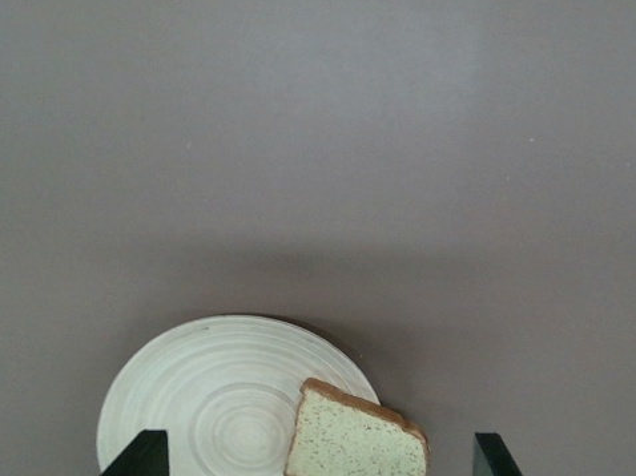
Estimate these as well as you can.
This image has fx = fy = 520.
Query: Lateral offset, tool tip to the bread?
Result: right 1cm
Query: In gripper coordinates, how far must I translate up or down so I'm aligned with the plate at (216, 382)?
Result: down 11cm
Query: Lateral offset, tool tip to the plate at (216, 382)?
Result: left 14cm
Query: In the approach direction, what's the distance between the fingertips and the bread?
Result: 34cm
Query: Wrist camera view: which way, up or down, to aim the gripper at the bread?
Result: down
